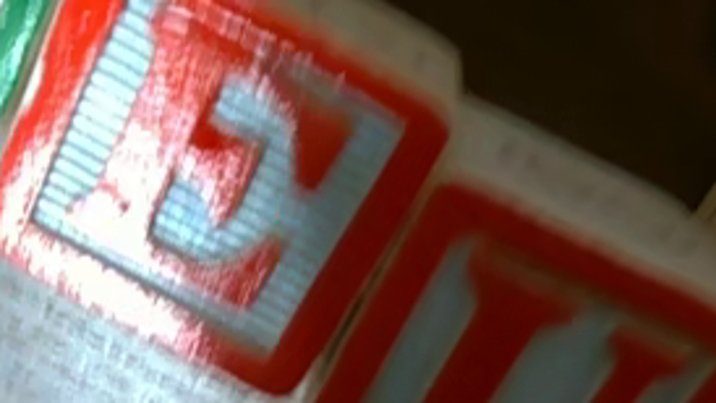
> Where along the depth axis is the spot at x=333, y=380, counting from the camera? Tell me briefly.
Looks like 7cm.
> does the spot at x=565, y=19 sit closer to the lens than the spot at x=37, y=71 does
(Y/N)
N
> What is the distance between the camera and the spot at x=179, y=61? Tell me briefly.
Somewhere near 6cm.
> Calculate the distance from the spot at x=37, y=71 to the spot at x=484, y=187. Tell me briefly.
3cm or so.
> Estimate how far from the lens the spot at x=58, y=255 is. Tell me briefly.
I'd estimate 7cm.
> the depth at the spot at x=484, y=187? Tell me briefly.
Close to 6cm.
